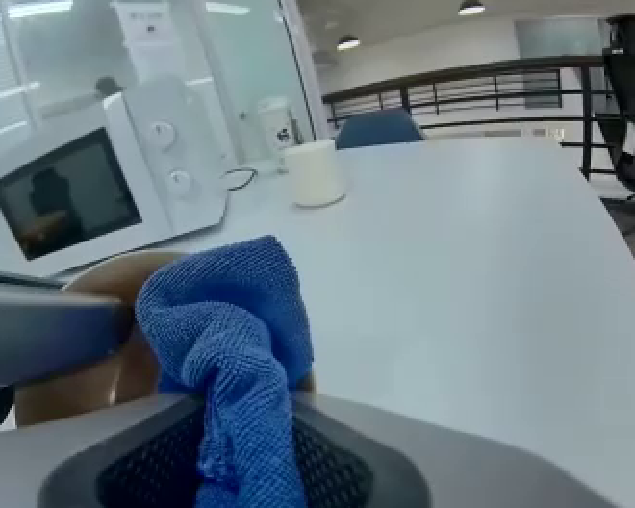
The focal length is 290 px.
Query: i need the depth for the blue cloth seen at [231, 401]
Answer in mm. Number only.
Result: 77
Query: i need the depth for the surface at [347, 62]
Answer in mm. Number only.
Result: 4259
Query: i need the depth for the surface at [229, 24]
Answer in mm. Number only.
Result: 1496
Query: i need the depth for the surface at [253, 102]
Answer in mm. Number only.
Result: 1756
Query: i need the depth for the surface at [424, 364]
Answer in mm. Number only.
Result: 177
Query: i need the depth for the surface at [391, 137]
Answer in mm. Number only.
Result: 1128
